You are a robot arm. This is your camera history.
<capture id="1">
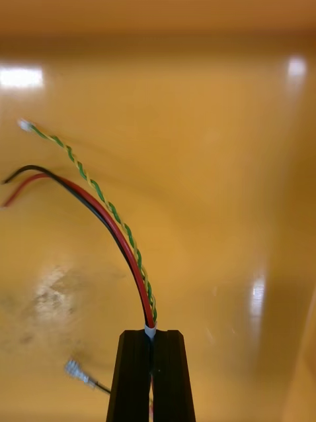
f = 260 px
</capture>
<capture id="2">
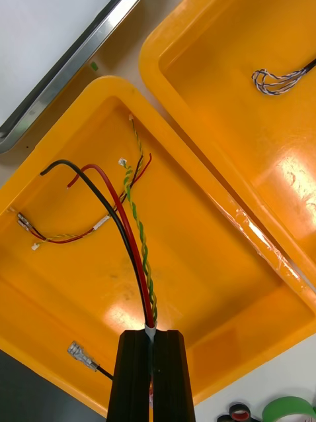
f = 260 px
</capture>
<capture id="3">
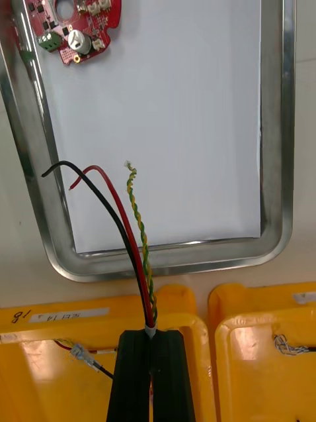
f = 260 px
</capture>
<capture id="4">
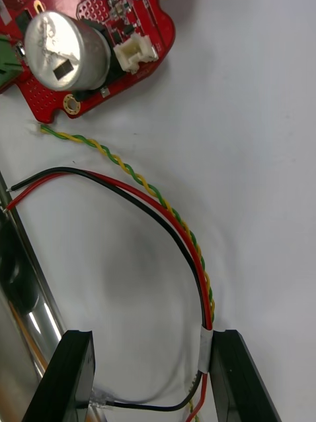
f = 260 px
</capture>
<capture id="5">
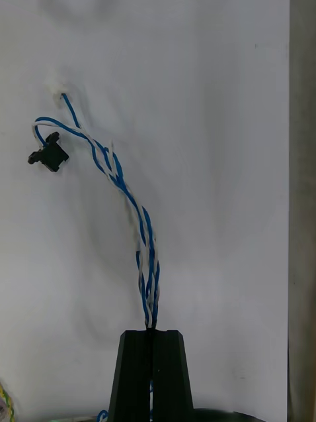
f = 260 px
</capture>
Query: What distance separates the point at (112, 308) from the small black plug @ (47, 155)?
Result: 8 cm
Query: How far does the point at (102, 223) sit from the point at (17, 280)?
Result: 5 cm
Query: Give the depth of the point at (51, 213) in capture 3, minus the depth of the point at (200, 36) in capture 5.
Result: 18 cm
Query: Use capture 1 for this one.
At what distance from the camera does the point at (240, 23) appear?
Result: 9 cm
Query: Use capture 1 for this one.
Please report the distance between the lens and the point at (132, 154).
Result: 11 cm
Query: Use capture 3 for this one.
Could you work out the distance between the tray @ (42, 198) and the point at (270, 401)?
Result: 40 cm
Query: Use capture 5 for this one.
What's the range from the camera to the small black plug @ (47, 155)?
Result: 10 cm
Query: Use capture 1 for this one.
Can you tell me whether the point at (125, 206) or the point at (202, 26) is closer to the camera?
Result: The point at (202, 26)
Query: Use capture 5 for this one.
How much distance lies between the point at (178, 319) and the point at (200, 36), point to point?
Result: 12 cm
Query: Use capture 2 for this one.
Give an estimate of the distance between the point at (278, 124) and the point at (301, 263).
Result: 14 cm
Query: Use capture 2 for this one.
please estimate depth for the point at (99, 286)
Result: 34 cm
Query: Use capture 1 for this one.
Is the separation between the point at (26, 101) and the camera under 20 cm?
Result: Yes
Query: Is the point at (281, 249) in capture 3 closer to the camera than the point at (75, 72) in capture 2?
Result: No
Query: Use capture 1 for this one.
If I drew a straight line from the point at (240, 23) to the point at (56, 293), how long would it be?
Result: 15 cm
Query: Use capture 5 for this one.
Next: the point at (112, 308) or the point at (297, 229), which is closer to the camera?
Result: The point at (297, 229)
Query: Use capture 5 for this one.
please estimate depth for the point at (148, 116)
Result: 10 cm
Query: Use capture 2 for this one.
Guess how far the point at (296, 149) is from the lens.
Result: 28 cm
